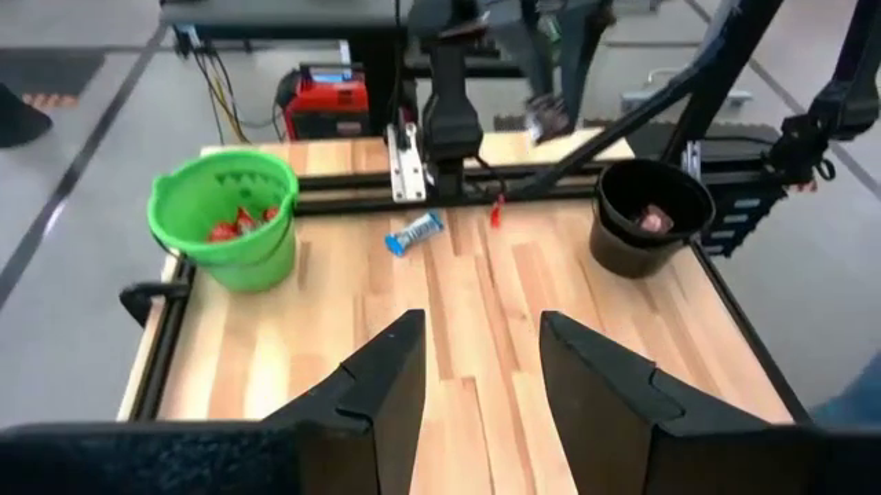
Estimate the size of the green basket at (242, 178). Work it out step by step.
True size ≈ 15.6 cm
Edge pixels: (147, 215), (291, 223)
Apparent size = √((291 − 147)² + (223 − 215)²) = 144 px
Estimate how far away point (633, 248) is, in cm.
57.7
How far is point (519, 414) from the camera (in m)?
0.507
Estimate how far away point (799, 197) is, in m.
2.019
